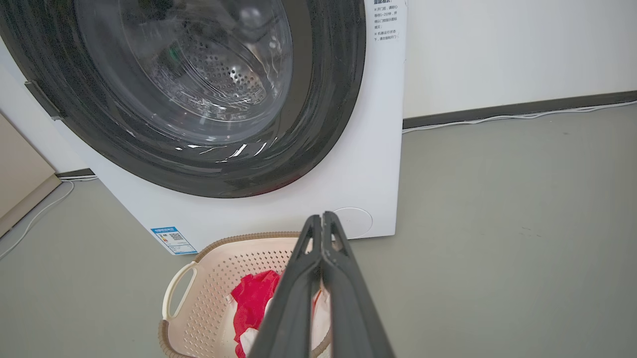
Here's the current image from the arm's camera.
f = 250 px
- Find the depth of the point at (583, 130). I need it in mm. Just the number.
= 702
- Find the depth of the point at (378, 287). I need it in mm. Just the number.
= 504
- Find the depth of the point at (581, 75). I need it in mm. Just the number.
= 674
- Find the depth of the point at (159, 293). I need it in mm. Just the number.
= 593
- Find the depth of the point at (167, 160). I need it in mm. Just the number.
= 440
